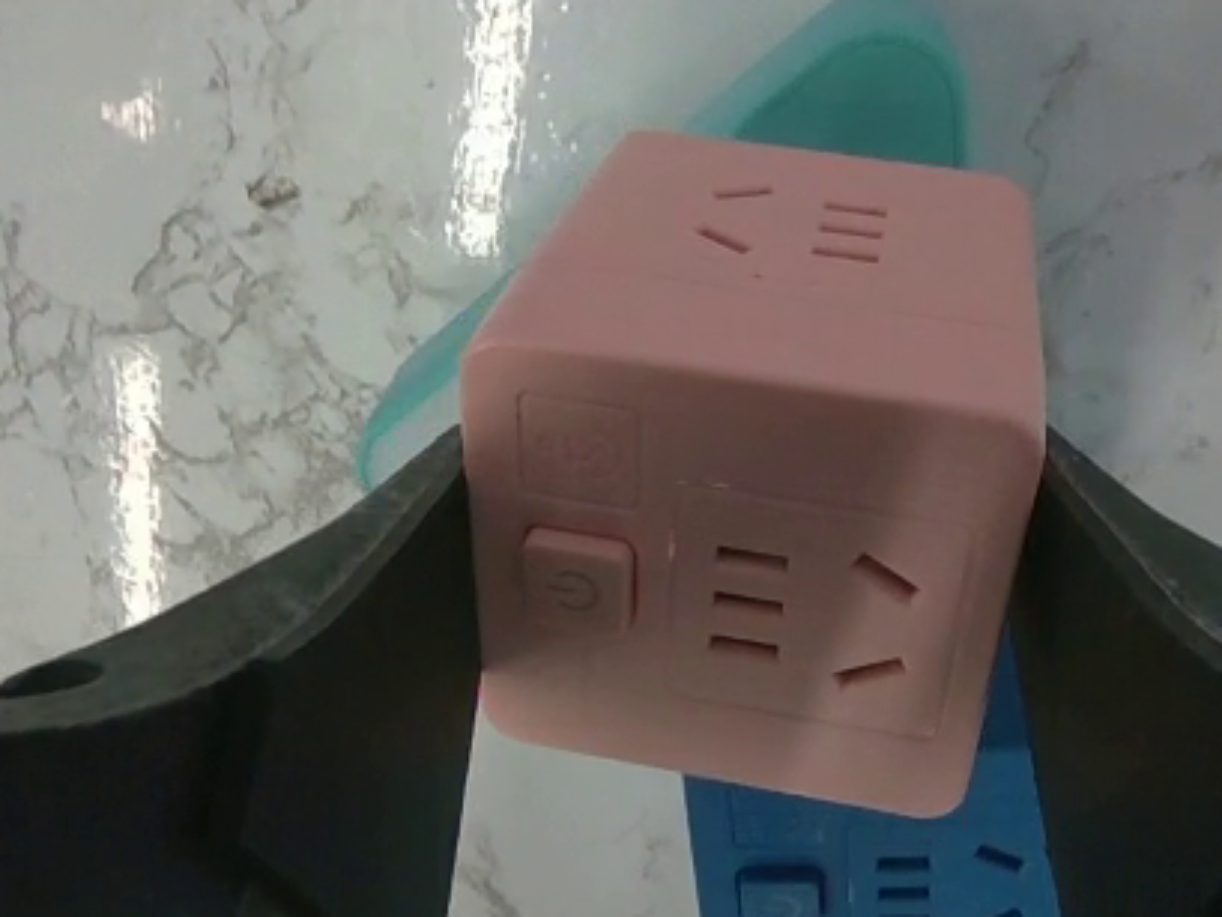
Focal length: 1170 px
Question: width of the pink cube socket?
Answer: 0.058 m

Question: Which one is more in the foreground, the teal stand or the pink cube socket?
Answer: the pink cube socket

